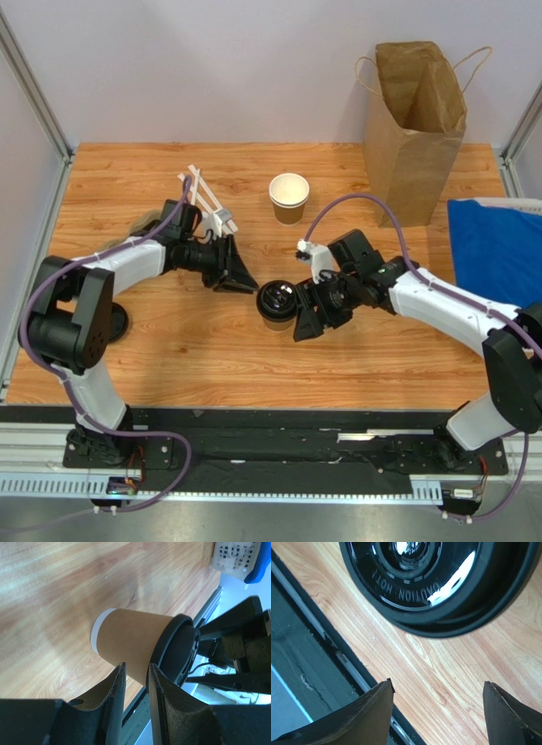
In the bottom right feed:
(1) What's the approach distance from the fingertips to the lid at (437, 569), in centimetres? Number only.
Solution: 1.2
